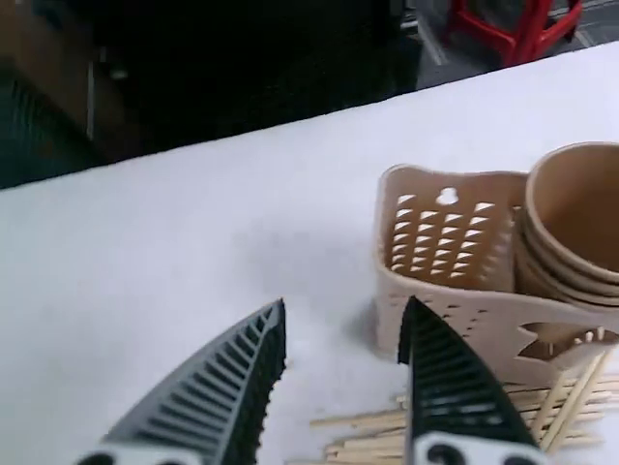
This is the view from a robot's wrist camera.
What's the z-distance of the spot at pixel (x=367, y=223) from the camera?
Somewhere near 38.0 cm.
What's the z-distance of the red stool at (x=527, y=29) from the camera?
Somewhere near 112.7 cm.
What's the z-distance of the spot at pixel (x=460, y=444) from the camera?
Somewhere near 8.0 cm.
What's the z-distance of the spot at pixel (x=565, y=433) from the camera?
Somewhere near 31.3 cm.
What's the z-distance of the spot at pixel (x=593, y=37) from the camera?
Somewhere near 131.3 cm.
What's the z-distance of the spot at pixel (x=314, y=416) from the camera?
Somewhere near 32.9 cm.
